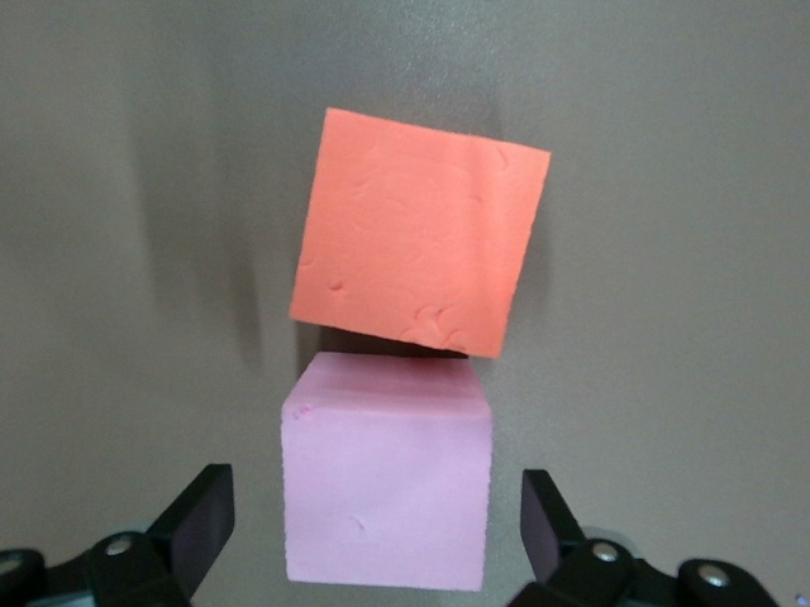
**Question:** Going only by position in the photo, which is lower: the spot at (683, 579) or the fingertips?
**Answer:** The spot at (683, 579).

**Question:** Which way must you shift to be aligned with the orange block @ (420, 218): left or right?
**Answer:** Right.

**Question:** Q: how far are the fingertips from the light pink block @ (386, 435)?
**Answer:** 33 mm.

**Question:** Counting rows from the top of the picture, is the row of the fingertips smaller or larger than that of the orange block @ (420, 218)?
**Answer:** Larger.

